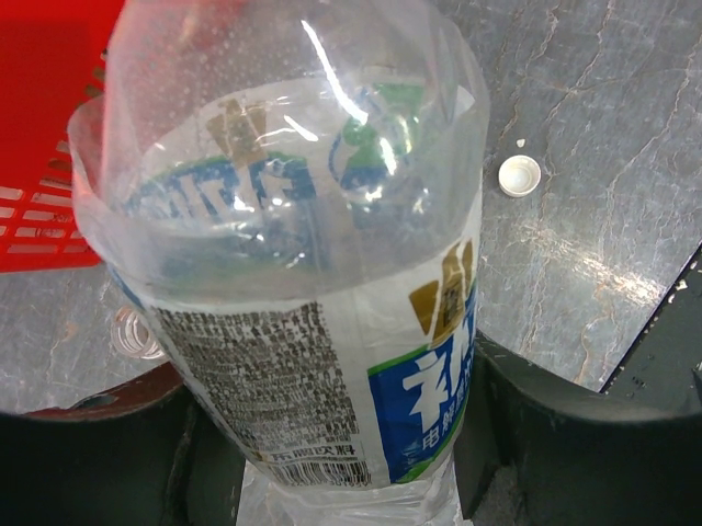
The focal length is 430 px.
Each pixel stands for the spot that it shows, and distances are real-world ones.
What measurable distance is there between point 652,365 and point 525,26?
28.6 cm

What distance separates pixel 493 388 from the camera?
89mm

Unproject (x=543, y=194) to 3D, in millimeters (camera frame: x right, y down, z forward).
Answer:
(148, -56, 341)

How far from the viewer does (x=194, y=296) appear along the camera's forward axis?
0.060 meters

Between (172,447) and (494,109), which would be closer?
(172,447)

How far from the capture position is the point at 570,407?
0.224 feet

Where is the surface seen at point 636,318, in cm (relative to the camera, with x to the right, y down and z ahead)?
(20.8, 4.0, 31.8)

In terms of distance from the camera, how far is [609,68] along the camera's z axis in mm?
336

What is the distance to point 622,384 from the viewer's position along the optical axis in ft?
1.037

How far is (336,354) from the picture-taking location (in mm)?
61

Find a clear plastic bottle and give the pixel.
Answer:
(307, 285)

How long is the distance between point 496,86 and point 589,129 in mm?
82

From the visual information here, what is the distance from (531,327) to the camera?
0.335m

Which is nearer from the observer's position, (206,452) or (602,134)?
(206,452)

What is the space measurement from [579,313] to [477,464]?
267 millimetres

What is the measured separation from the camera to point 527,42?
35.3 centimetres

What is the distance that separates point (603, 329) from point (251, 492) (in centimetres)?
32.5

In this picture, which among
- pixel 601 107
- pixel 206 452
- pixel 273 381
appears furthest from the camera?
pixel 601 107
